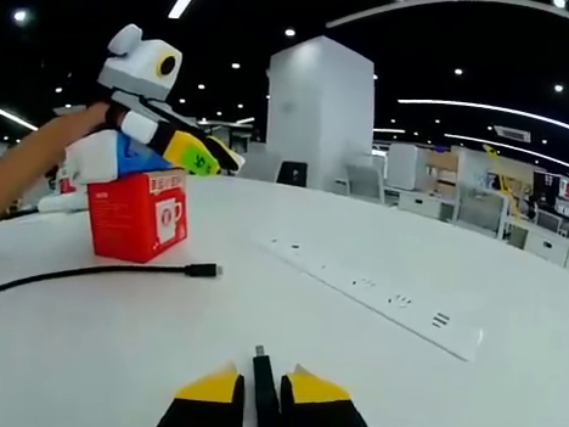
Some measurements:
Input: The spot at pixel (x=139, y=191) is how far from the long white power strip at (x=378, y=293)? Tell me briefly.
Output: Straight line: 24.7cm.
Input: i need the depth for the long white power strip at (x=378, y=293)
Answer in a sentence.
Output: Its depth is about 21.4cm.
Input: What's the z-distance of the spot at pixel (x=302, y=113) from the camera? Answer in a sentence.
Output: That's 279.6cm.
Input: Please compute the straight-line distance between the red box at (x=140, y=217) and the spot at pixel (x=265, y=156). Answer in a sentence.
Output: I'd say 149.2cm.
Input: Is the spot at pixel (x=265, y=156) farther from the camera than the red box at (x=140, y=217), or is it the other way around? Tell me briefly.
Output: Farther: the spot at pixel (x=265, y=156)
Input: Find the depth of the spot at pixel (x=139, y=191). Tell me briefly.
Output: Roughly 22.4cm from the viewpoint.
